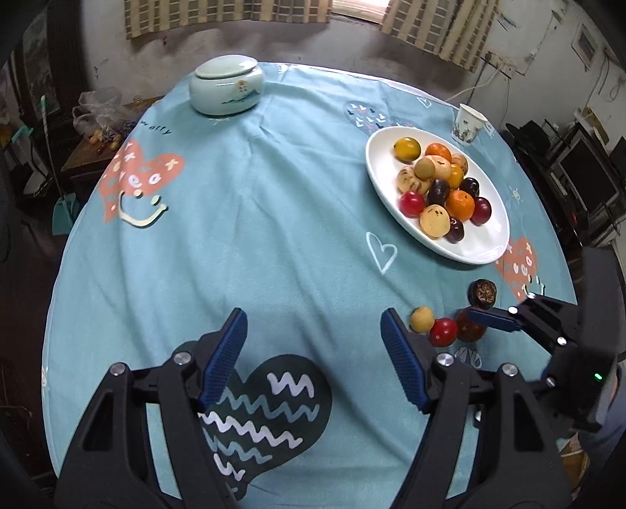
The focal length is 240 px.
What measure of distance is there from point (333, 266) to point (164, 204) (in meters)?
0.206

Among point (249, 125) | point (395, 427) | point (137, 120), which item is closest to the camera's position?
point (395, 427)

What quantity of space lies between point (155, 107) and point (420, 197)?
476 millimetres

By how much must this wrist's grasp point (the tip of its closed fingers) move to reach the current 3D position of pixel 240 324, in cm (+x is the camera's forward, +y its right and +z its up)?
(-2.0, -3.6, -0.3)

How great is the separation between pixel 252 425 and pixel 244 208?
0.218m

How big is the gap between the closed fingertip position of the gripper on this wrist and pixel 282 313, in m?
0.086

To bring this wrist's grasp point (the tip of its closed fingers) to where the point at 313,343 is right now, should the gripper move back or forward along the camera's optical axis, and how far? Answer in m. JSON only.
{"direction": "forward", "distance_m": 0.069}

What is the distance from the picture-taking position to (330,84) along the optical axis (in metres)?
0.444

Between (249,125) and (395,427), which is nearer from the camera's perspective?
(395,427)

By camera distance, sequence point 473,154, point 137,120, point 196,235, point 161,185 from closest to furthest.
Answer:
point 196,235
point 161,185
point 473,154
point 137,120

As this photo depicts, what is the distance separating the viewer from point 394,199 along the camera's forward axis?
28.7 cm

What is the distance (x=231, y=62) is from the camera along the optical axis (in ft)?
0.963

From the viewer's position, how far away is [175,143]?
0.290 metres

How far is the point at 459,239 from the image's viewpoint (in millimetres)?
261

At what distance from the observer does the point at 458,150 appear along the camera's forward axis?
35.0 cm

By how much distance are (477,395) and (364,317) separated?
15.8cm

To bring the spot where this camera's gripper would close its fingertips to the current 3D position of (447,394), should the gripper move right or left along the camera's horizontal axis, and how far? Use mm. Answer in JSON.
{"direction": "right", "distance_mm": 44}

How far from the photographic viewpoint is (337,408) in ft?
0.569

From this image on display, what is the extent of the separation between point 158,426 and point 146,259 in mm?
164

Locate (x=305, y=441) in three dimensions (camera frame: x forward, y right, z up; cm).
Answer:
(15.3, -0.6, -16.2)

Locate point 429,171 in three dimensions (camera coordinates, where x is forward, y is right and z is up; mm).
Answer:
(262, 144, 95)

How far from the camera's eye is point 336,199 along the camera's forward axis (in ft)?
0.911

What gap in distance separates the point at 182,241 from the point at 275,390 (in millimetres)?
170

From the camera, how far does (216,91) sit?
29.4 centimetres

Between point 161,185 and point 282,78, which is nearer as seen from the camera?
point 161,185

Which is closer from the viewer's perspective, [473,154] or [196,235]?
[196,235]

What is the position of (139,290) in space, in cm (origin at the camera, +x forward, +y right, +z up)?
(18.2, -16.5, -4.0)
